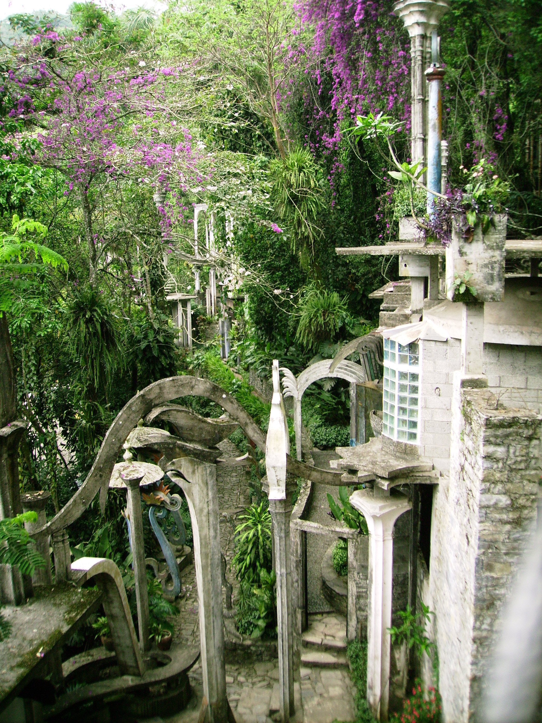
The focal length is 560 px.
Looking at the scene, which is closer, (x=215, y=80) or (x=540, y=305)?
(x=540, y=305)

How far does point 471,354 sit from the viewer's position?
4.64 m

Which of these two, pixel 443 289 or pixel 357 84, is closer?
pixel 443 289

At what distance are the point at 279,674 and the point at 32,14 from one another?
10.1m

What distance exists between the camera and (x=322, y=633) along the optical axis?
6910mm

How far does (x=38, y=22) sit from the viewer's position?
358 inches

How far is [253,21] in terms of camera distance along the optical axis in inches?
519

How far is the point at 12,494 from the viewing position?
4.45m

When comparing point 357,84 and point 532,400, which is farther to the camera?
point 357,84

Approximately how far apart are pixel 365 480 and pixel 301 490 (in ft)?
11.9

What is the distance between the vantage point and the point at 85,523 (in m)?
8.55

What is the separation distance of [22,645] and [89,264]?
253 inches

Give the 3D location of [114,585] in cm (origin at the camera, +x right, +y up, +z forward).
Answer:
(-145, -208, 523)

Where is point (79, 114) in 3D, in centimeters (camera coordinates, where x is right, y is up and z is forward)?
(-296, 381, 869)

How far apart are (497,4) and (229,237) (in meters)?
6.76

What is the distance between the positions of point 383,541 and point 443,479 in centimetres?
85

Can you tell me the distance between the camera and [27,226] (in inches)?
235

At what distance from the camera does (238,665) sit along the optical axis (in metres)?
6.73

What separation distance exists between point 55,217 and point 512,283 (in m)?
7.11

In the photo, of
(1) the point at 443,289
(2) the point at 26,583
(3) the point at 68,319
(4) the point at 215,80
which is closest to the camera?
(2) the point at 26,583

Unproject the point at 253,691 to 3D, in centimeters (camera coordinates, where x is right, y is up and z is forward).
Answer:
(-20, -364, 621)

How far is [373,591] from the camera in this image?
5387 mm

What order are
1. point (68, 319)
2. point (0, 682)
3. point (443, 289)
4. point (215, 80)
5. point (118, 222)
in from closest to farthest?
point (0, 682)
point (443, 289)
point (68, 319)
point (118, 222)
point (215, 80)
